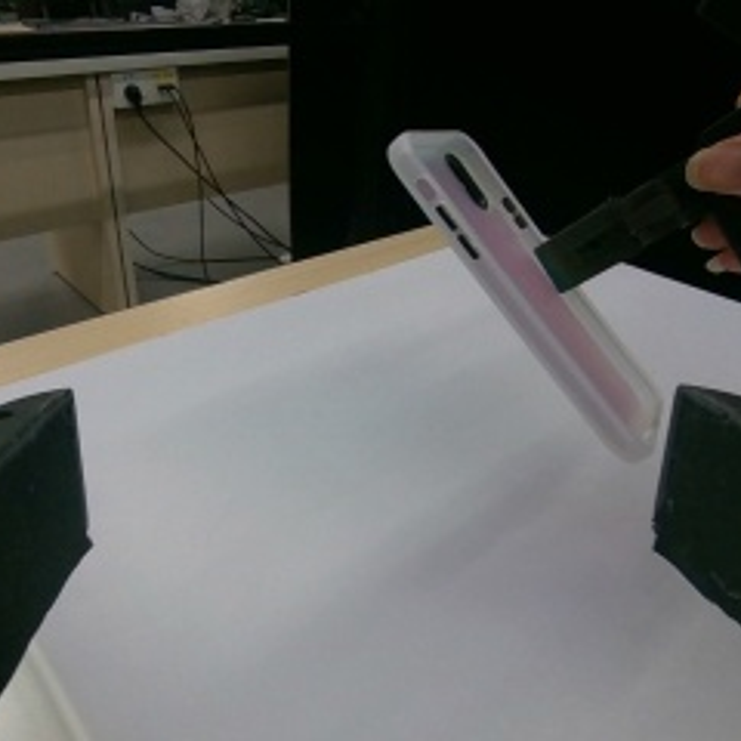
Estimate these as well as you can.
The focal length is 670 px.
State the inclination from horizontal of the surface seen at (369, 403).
0°
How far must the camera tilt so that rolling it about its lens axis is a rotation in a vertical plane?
32°
